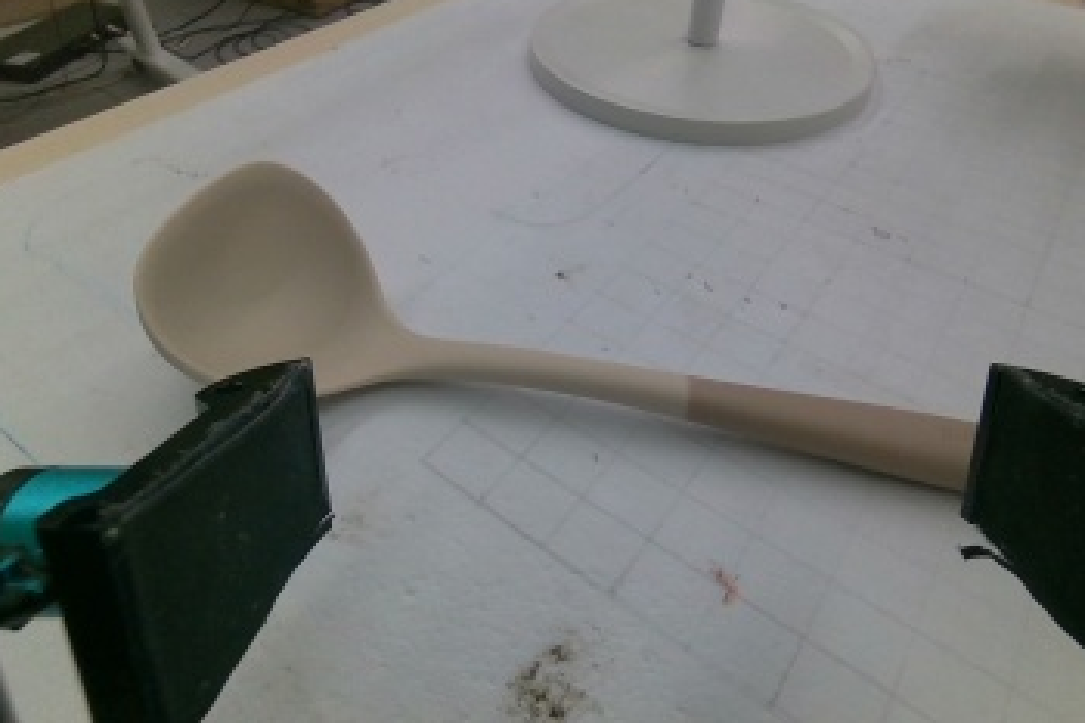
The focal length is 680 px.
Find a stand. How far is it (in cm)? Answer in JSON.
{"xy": [705, 72], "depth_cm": 38.3}
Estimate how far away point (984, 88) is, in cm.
40.6
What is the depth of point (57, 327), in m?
0.247
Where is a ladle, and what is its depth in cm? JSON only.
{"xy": [385, 330], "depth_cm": 23.6}
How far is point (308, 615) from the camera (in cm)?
17.6
